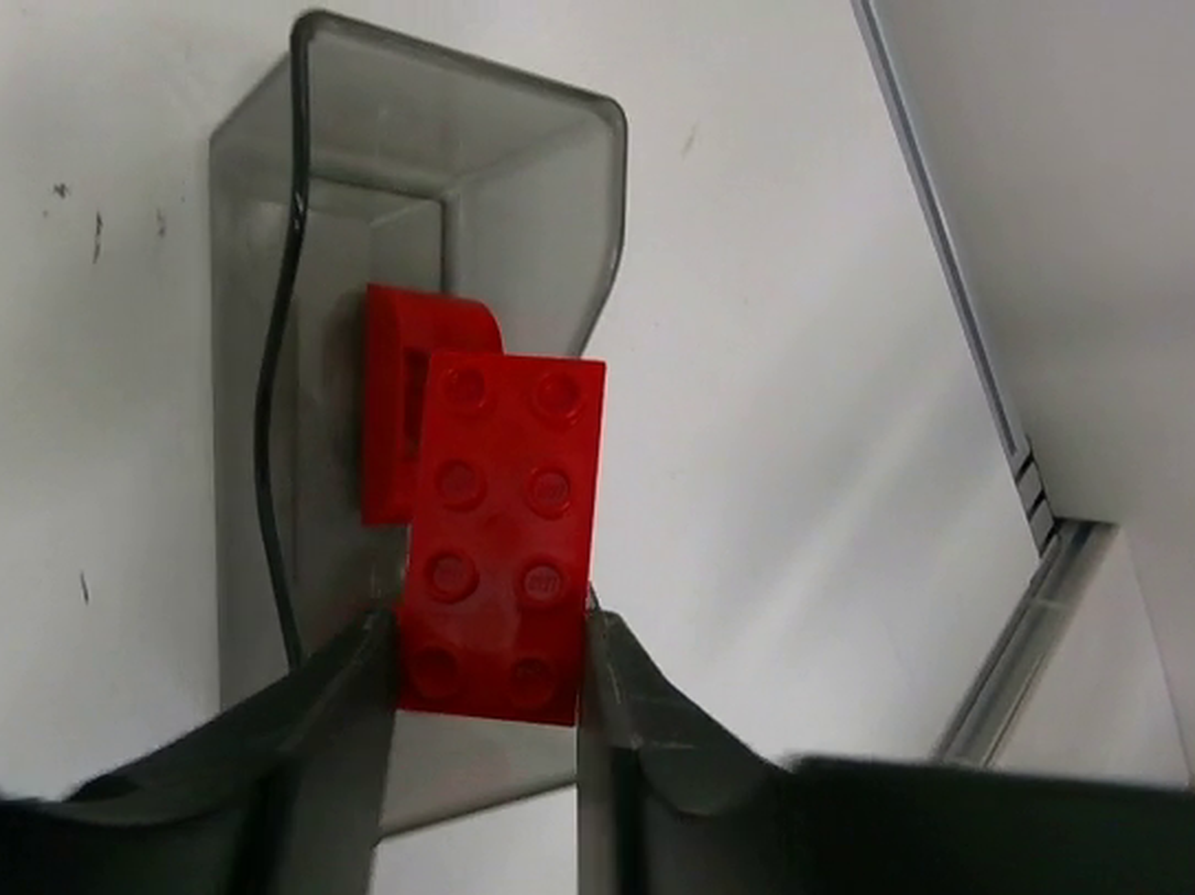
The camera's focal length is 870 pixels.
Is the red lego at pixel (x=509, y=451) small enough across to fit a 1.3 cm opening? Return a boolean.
false
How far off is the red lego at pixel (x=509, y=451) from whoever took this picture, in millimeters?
about 149 mm
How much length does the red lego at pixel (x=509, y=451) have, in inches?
about 2.4 in
